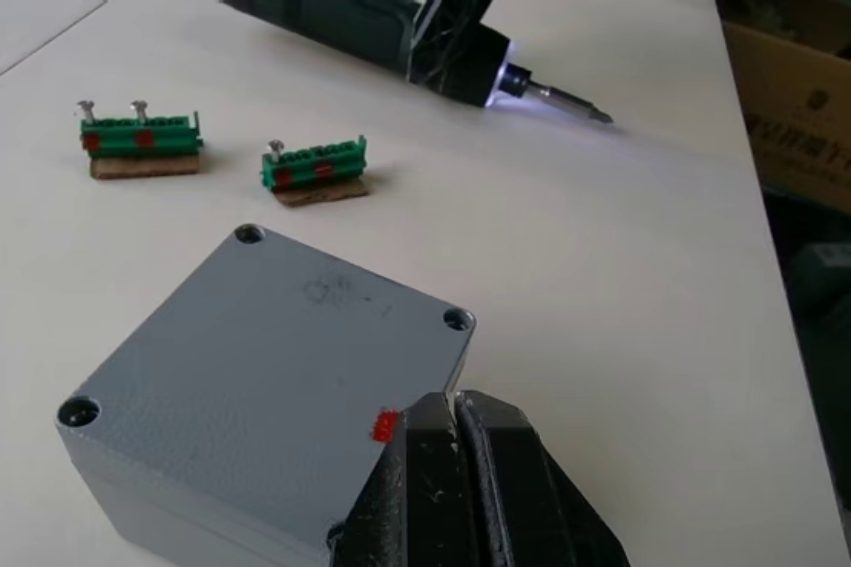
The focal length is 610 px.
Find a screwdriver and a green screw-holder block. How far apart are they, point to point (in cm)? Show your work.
Screwdriver: at (434, 42), depth ≈ 28.0 cm
Green screw-holder block: at (336, 161), depth ≈ 25.7 cm
Difference in the image plane ≈ 7.8 cm
Depth difference = 28.0 − 25.7 = 2.3 cm
Straight-line distance = √(difference in the image plane² + depth difference²) = √(7.8² + 2.3²) = 8.1 cm
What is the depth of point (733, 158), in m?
0.329
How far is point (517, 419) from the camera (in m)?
0.077
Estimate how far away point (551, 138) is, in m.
0.309
